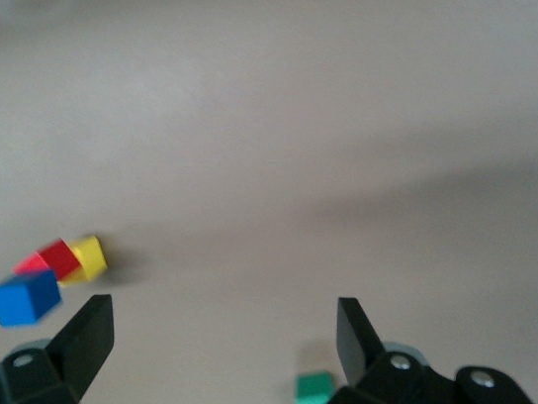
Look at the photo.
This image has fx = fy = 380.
Relative to where the hand is now, is the yellow block seen at (88, 251) left or right? Reply in plain English.
=> The yellow block seen at (88, 251) is positioned to the gripper's left.
Relative to the gripper, how far over to the left or right is the red block seen at (55, 255), in centimetres? Roughly is fine. Reply in plain English.
=> The side offset from the fingertips to the red block seen at (55, 255) works out to 25 cm left.
Please report the left/right offset of the blue block seen at (25, 297) from the gripper. Use centimetres. Roughly is fine. Reply in plain English.
=> The lateral offset of the blue block seen at (25, 297) from the gripper fingertips is 25 cm left.
Tell me how far into the scene the red block seen at (55, 255) sits, measured from the camera. Use centimetres. Roughly is fine. Reply in plain English.
=> Along the camera's viewing axis, the red block seen at (55, 255) is 50 cm out.
Measured only along the gripper's pointing direction, how far away from the fingertips is the yellow block seen at (88, 251), in centimetres? Roughly is fine. Reply in plain English.
=> Only counting the approach direction, the yellow block seen at (88, 251) is forward of the fingertip plane by 38 cm.
If the end effector travels 50 cm straight along where it's pointed, does it stop short of the blue block seen at (25, 297)? True or false?
=> false
